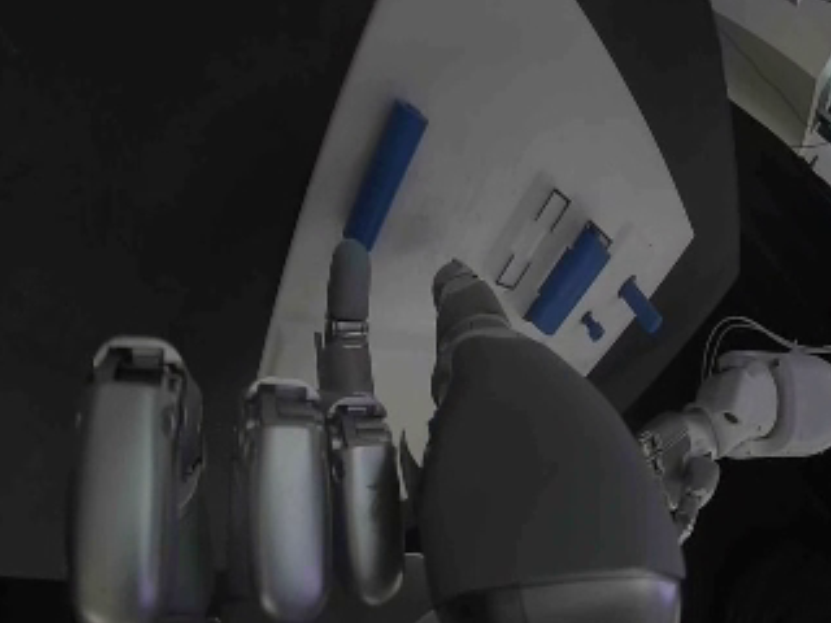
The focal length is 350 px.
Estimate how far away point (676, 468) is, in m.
0.320
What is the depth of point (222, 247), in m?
0.137
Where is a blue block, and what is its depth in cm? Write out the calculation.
Pixel: (588, 255)
Opposite edges: (536, 324), (603, 235)
Span in the image = √((603 - 536)² + (324 - 235)²) = 111 px
Real span ≈ 6.2 cm
Distance = focal length · real span / span in the image = 350 · 6.2 / 111 = 19.5 cm
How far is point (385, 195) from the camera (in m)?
0.131
